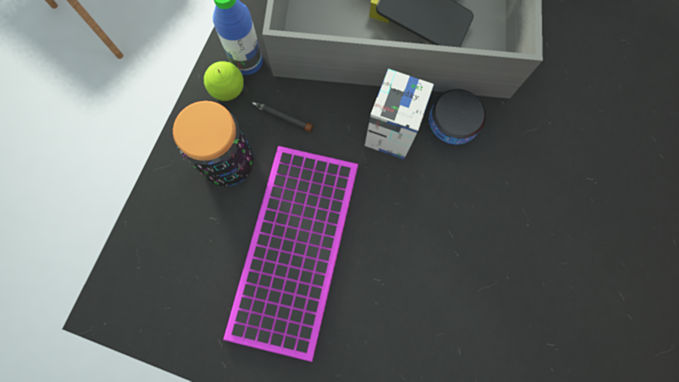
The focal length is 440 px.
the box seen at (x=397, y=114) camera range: 0.60 metres
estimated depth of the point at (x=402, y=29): 0.77 metres
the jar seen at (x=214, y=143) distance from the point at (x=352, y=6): 0.38 metres
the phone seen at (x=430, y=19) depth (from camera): 0.74 metres
